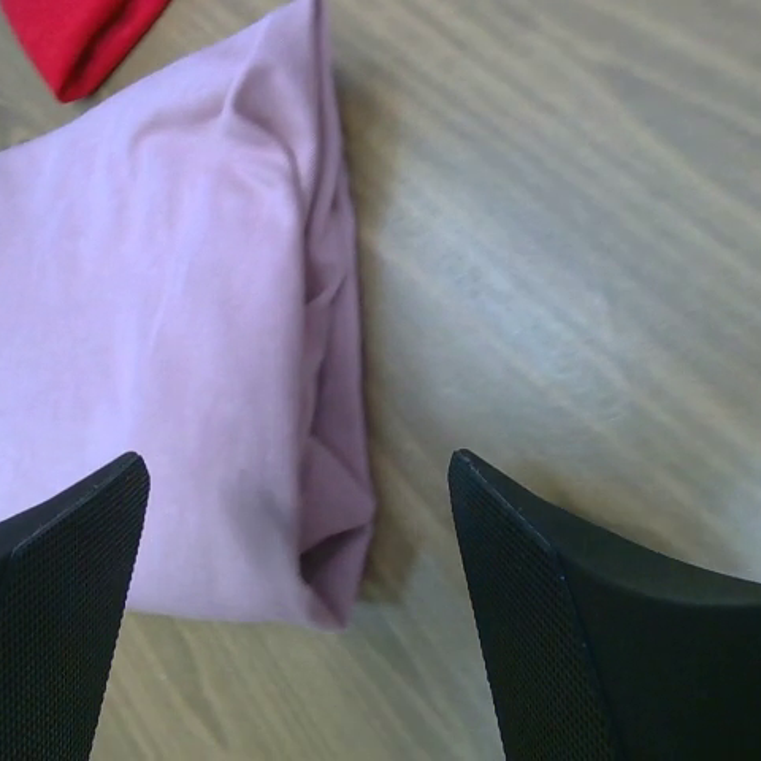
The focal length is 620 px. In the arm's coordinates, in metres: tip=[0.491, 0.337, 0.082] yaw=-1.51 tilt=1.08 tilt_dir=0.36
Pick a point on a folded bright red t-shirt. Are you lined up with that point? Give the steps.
Folded bright red t-shirt: pixel (76, 40)
Where the gripper would land if lowered straight down: (390, 464)
Error right in the picture ~ -0.127 m
Error up in the picture ~ 0.182 m
Picture right, in the arm's axes = (cos(yaw), sin(yaw)) = (cos(-1.51), sin(-1.51)) = (0.061, -0.998)
Picture up, in the arm's axes = (-sin(yaw), cos(yaw)) = (0.998, 0.061)
Move = error right * picture right + error up * picture up = -0.127 * (0.061, -0.998) + 0.182 * (0.998, 0.061) = (0.174, 0.138) m
Target = tip + move = (0.491, 0.337) + (0.174, 0.138) = (0.665, 0.475) m
Length of the move = sqrt(0.174**2 + 0.138**2) = 0.222 m
Lined up (within 0.02 m)? 0.222 >= 0.02, so no
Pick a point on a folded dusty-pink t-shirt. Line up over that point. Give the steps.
Folded dusty-pink t-shirt: pixel (76, 349)
Where the gripper would land if lowered straight down: (390, 464)
Error right in the picture ~ -0.114 m
Error up in the picture ~ 0.045 m
Picture right, in the arm's axes = (cos(yaw), sin(yaw)) = (cos(-1.51), sin(-1.51)) = (0.061, -0.998)
Picture up, in the arm's axes = (-sin(yaw), cos(yaw)) = (0.998, 0.061)
Move = error right * picture right + error up * picture up = -0.114 * (0.061, -0.998) + 0.045 * (0.998, 0.061) = (0.038, 0.117) m
Target = tip + move = (0.491, 0.337) + (0.038, 0.117) = (0.529, 0.454) m
Length of the move = sqrt(0.038**2 + 0.117**2) = 0.123 m
Lined up already (within 0.02 m)? 0.123 >= 0.02, so no
